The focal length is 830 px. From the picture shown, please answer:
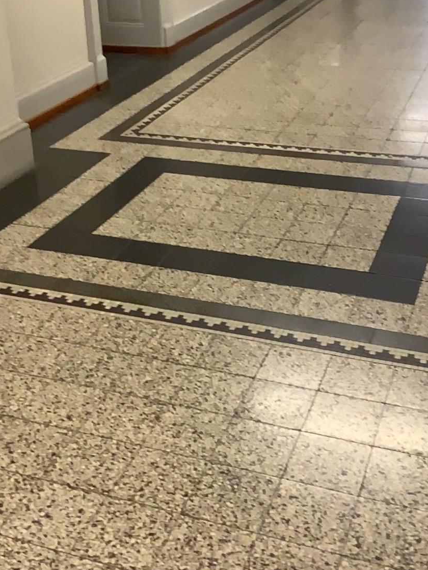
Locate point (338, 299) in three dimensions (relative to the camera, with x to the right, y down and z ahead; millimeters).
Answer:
(455, 50, 3035)

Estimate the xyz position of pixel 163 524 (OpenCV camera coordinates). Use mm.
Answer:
(-123, 583, 2066)

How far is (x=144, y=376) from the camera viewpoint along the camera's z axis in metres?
2.62

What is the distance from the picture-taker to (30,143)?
15.1 ft

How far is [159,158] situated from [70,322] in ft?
5.50

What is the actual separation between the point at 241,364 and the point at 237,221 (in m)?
1.13

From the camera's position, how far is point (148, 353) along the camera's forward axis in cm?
274

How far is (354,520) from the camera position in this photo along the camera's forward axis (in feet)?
6.77

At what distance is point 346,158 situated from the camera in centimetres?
430

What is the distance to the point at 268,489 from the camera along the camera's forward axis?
7.11 ft

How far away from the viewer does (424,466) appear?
2230 mm

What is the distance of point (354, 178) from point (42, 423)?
223cm

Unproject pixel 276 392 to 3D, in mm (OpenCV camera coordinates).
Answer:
(189, 324, 2539)

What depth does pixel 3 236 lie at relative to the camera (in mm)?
3590

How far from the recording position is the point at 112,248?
11.3ft
